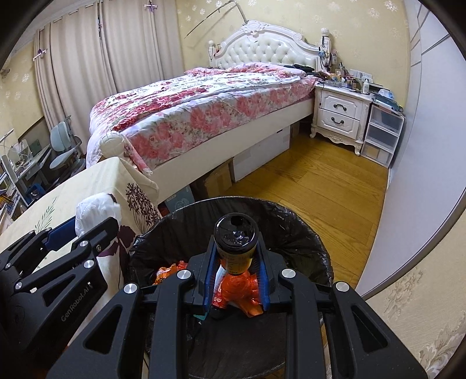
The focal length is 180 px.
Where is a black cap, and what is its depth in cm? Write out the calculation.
Location: (235, 232)
Opposite edges: (214, 231), (258, 235)
Size in pixels = √((258 - 214)² + (235 - 231)²) = 44 px
True size ≈ 2.3 cm
Depth = focal length · true size / size in pixels = 180 · 2.3 / 44 = 9.4 cm
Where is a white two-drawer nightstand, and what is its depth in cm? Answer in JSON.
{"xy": [340, 109], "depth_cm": 121.3}
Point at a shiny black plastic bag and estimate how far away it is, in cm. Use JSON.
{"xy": [235, 346], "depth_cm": 16.5}
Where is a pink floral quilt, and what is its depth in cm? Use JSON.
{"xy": [164, 119], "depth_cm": 60.0}
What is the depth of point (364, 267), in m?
0.654
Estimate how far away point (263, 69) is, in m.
1.343
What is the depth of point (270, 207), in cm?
27.1
